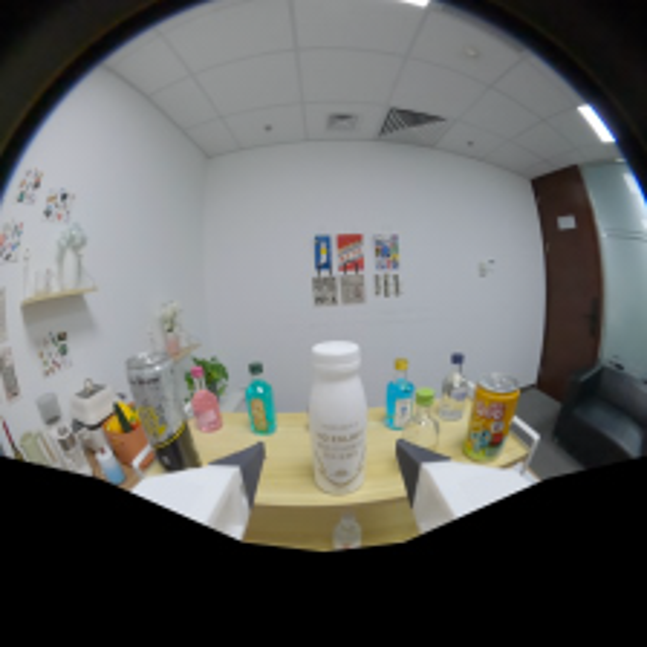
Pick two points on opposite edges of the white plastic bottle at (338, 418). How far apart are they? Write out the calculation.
Real size ≈ 4.6 cm
Opposite edges: (310, 418), (365, 418)
Size in the image = 365 − 310 = 55 px
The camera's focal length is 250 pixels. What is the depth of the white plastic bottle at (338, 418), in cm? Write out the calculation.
Distance = focal length × real size / size in the image = 250 × 4.6 / 55 = 20.9 cm
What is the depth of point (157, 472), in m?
0.214
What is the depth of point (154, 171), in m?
1.064
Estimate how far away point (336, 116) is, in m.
1.417
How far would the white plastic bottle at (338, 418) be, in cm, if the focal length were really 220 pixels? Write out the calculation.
Distance = focal length × real size / size in the image = 220 × 4.6 / 55 = 18.4 cm
